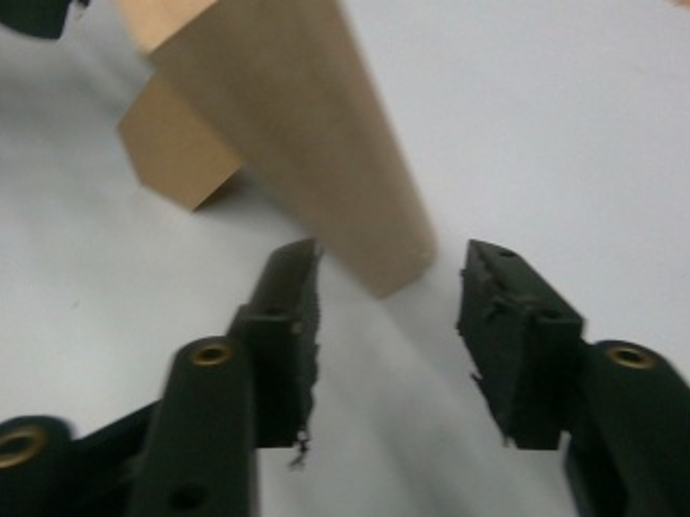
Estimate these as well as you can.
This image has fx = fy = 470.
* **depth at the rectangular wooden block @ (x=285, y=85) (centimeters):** 8
